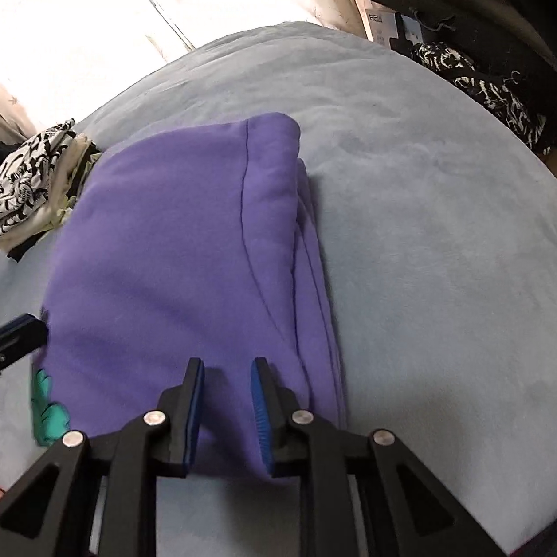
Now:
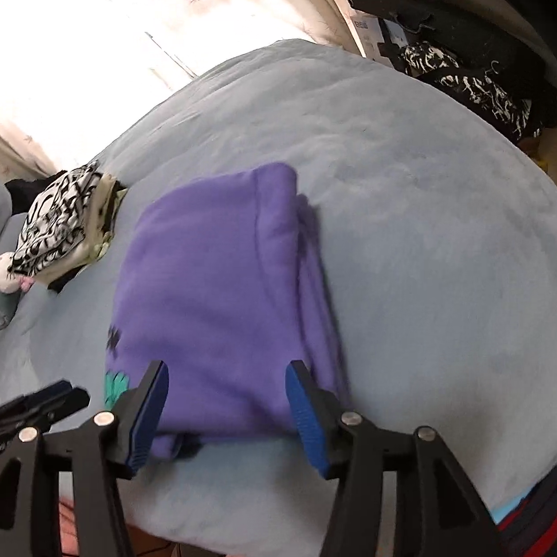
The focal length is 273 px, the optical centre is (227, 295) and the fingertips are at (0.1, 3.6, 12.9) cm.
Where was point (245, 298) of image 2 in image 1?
[218, 281]
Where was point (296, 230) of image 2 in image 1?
[294, 197]
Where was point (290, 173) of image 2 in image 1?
[291, 126]
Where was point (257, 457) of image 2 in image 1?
[212, 500]
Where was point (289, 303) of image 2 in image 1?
[280, 292]
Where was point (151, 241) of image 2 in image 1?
[103, 198]
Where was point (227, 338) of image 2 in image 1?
[190, 330]
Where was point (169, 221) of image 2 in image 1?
[130, 174]
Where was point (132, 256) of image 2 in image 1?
[78, 217]
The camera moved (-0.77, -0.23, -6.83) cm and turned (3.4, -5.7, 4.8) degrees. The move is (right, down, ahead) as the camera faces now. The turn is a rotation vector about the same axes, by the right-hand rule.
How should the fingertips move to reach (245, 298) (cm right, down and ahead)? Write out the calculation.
In image 1: (218, 281)
Lens distortion: small
With the camera's turn undone = (218, 281) rotated by (-3.4, 5.7, -4.8) degrees = (245, 297)
Parallax in y = 297 - 298 = -1 px, too small to triangulate
Depth: about 20.9 cm
Right of the camera = (x - centre x) * depth / focal length = (245 - 227) * 20.9 / 273 = 1.4 cm
Down from the camera = (y - centre y) * depth / focal length = (298 - 295) * 20.9 / 273 = 0.2 cm
Offset = (right, down, depth) - fingertips = (1.4, 0.2, 20.9) - (0.1, 3.6, 12.9) = (1.3, -3.4, 8.0) cm
Between the fingers? no
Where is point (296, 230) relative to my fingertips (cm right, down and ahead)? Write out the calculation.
In image 1: (294, 197)
Lens distortion: too large to triangulate
Depth: about 23.0 cm
Right of the camera: about 6.2 cm
Down from the camera: about -5.7 cm
Offset = (right, down, depth) - fingertips = (6.2, -5.7, 23.0) - (0.1, 3.6, 12.9) = (6.1, -9.3, 10.1) cm
Between the fingers? no
